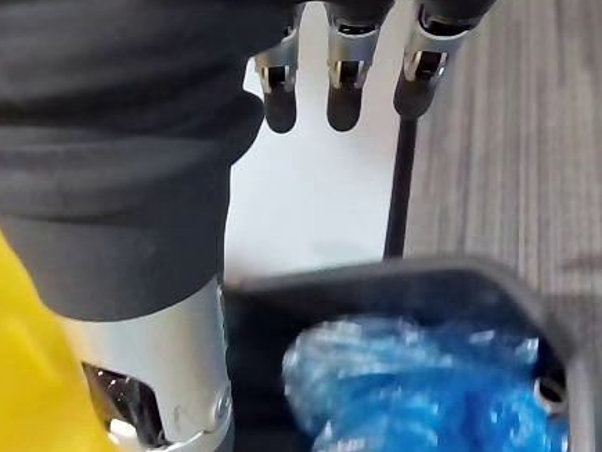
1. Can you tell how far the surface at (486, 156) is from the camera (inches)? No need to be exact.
26in, roughly.
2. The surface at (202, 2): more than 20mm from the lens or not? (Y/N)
Y.
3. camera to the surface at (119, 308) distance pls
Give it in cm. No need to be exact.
I'd say 7cm.
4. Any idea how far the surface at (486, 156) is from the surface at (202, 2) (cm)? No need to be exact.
approx 69cm
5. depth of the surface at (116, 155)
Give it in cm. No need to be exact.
6cm.
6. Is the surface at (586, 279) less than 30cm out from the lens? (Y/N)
N.
